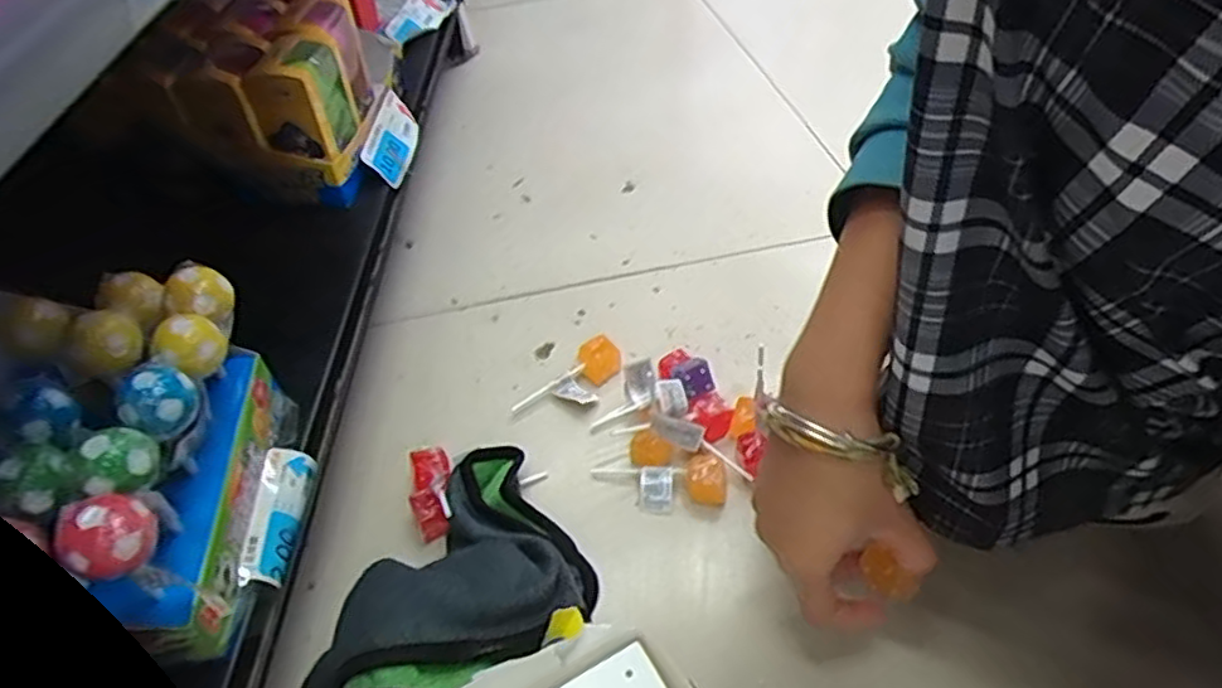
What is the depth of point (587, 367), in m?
0.535
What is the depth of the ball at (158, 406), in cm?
32.7
